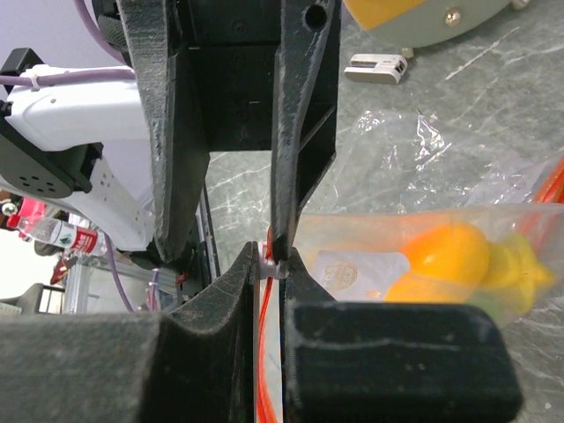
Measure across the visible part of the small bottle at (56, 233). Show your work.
True size ≈ 6.1 cm
Endpoints: (54, 244), (60, 220)
Size in pixels = sqrt((60 - 54)^2 + (244 - 220)^2) = 25 px
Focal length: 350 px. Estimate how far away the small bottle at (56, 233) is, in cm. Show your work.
Depth = focal length * true size / size in pixels = 350 * 6.1 / 25 = 85.4 cm
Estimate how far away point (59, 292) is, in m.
2.43
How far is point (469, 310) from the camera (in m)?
0.04
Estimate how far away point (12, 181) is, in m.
0.35
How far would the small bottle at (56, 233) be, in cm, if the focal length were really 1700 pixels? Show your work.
Depth = focal length * true size / size in pixels = 1700 * 6.1 / 25 = 414.8 cm
